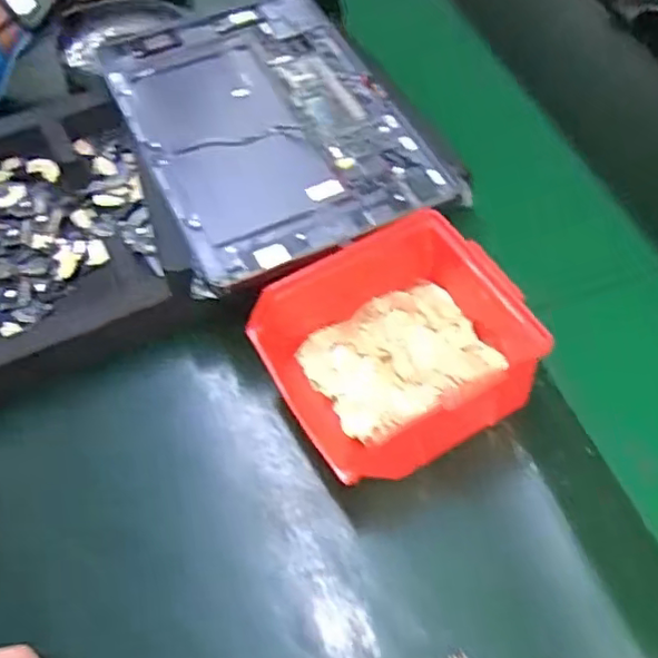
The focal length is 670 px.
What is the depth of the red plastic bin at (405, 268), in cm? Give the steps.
Edges: (293, 418), (518, 286)
Actual size ≈ 15.3 cm
Size in pixels = √((518 − 293)² + (418 − 286)²) = 261 px
Depth = focal length × actual size / size in pixels = 670 × 15.3 / 261 = 39.3 cm
